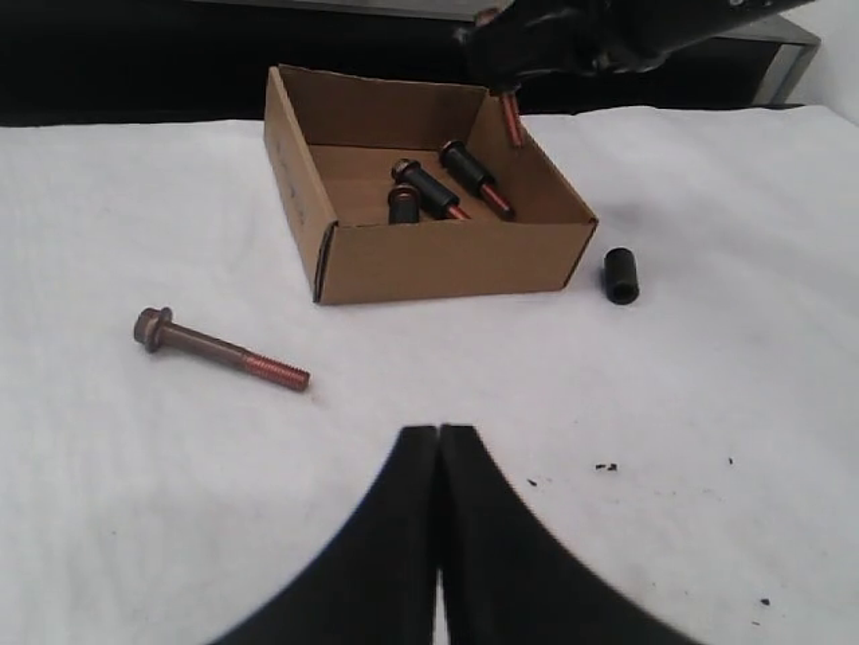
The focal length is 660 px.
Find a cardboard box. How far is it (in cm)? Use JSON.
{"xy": [457, 261], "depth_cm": 33.8}
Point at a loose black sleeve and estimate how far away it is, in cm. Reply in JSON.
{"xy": [620, 274], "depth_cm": 38.9}
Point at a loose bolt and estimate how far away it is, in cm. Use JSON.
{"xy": [214, 346], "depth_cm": 28.3}
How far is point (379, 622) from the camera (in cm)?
6.2
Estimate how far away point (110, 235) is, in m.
0.33
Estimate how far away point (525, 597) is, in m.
0.07
